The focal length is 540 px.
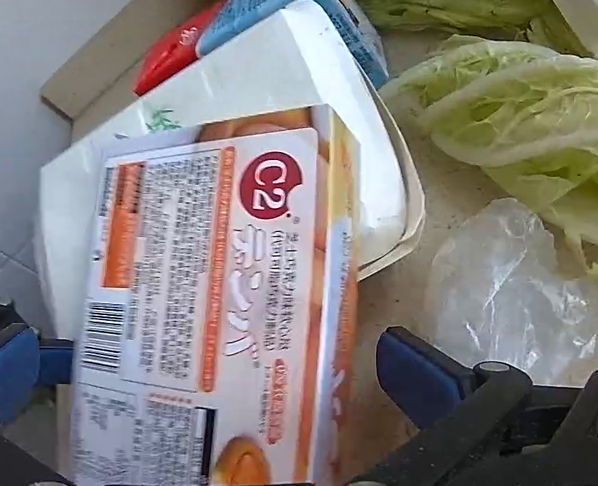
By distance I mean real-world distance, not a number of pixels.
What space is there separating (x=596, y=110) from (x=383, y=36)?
13.8cm

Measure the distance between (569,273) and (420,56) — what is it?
0.123 metres

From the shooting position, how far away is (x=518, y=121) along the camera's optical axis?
0.147m

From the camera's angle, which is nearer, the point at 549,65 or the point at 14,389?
the point at 14,389

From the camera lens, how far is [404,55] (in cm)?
23.2

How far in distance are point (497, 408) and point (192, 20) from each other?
0.218 meters

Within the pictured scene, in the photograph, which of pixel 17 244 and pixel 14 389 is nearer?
pixel 14 389

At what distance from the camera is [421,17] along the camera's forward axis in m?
0.219

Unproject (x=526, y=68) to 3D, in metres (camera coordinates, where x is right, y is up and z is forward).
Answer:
(0.068, 0.049, 0.144)

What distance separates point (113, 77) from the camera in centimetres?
41.3

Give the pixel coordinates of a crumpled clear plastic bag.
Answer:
[503, 285]

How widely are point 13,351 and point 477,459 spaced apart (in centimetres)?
9.6

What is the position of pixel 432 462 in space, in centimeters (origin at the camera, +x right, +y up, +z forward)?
(1.9, -2.9, 6.7)

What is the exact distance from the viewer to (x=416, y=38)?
23.0cm

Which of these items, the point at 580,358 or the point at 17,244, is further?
the point at 17,244

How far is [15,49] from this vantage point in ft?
1.253

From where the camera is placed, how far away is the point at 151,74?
23.2 cm

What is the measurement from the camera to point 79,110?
1.393 ft
